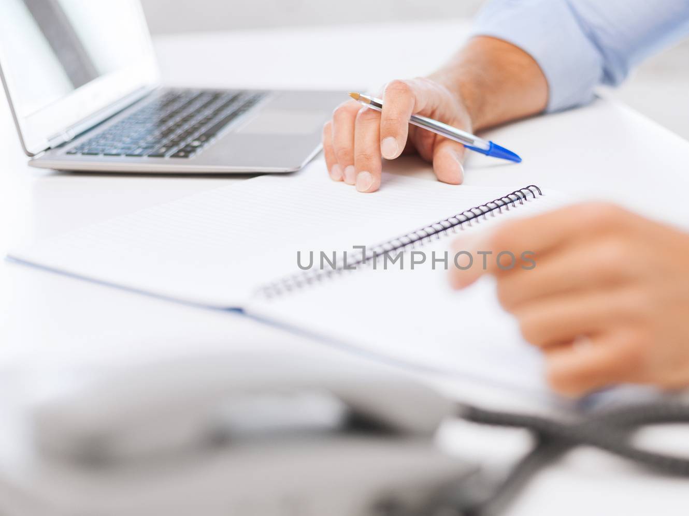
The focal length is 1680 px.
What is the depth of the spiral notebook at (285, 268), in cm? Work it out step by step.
Edge pixels: (13, 258), (490, 282)
Physical span ≈ 31.9 cm
Span in the image = sqrt((490 - 13)^2 + (282 - 258)^2) = 478 px
Distance from the camera = focal length * physical span / span in the image = 1680 * 31.9 / 478 = 112.1 cm
